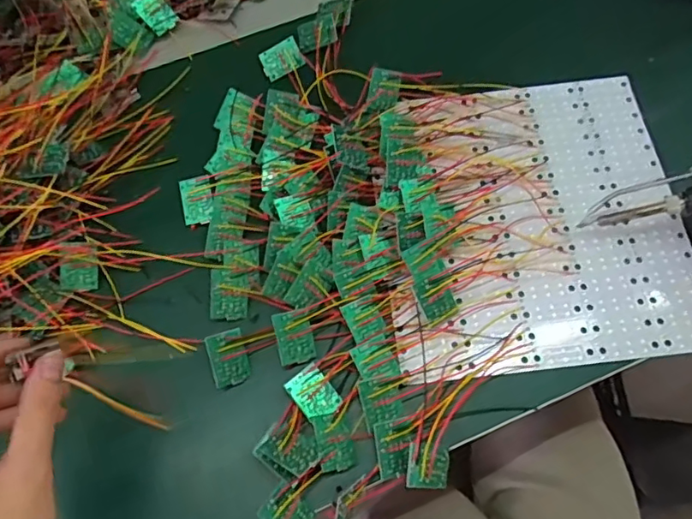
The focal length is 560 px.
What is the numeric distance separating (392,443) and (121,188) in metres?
0.29

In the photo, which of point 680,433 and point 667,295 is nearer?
point 667,295

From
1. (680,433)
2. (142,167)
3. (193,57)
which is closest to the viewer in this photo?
(142,167)

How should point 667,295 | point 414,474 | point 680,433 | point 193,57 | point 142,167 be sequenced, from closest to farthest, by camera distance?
point 414,474, point 667,295, point 142,167, point 193,57, point 680,433

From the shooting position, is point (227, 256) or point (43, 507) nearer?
point (43, 507)

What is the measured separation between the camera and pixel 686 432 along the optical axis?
3.393 feet

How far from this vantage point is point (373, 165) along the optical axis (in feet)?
1.46

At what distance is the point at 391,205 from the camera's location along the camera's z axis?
16.85 inches

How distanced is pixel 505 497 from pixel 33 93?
54.3 cm

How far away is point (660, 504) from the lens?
1004 millimetres

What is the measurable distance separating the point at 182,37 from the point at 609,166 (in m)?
0.39

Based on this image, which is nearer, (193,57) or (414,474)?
(414,474)

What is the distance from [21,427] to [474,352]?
27.6 centimetres

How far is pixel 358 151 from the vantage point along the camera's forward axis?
41.8cm

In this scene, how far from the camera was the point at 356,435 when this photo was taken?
0.38 meters

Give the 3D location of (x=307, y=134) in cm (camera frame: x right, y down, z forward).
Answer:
(-3.2, -10.2, 45.6)

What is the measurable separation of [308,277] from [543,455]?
0.26 m

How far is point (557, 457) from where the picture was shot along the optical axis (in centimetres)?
47.5

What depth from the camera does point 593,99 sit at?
1.543 ft

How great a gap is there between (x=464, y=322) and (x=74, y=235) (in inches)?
11.51

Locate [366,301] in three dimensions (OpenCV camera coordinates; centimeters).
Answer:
(1.5, 3.0, 39.7)

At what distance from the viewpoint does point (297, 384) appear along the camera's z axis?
0.37 metres

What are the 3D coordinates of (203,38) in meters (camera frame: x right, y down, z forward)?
(-0.131, -0.203, 0.514)
